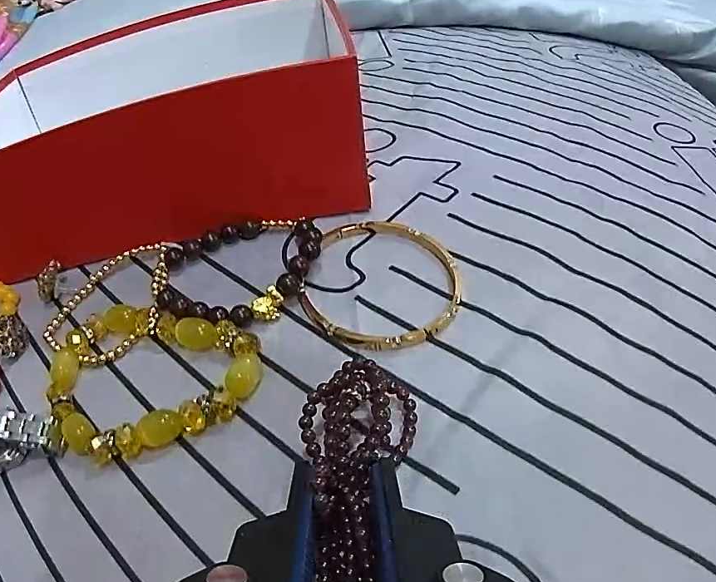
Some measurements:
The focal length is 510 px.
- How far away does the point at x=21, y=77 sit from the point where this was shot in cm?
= 29.4
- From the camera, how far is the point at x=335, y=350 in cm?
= 16.0
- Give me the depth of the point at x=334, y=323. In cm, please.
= 16.9
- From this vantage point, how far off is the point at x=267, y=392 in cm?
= 15.1
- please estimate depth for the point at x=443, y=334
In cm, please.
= 16.1
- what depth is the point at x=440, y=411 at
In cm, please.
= 14.0
